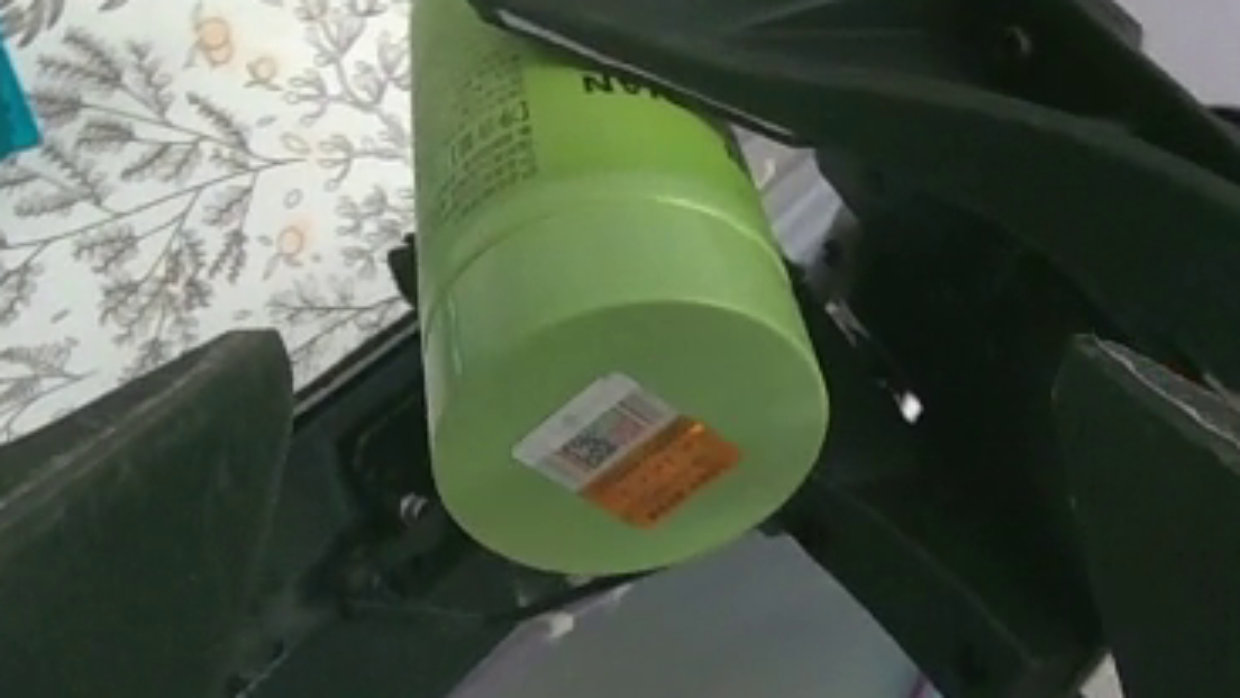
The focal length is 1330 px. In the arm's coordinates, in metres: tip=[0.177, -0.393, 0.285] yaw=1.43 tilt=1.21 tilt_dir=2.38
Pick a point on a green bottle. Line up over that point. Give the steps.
Green bottle: at (625, 386)
Where the gripper would land: (639, 367)
Offset right in the image ≈ 0.001 m
Offset up in the image ≈ -0.003 m
Image right, in the arm's axes = (cos(yaw), sin(yaw)) = (cos(1.43), sin(1.43)) = (0.140, 0.990)
Image up, in the arm's axes = (-sin(yaw), cos(yaw)) = (-0.990, 0.140)
Move = offset right * image right + offset up * image up = 0.001 * (0.140, 0.990) + (-0.003) * (-0.990, 0.140) = (0.003, 0.001) m
New position = tip + move = (0.177, -0.393) + (0.003, 0.001) = (0.180, -0.392) m
Distance to move = sqrt(0.003^2 + 0.001^2) = 0.003 m
Lined up before moving (within 0.02 m)? 0.003 < 0.02, so yes
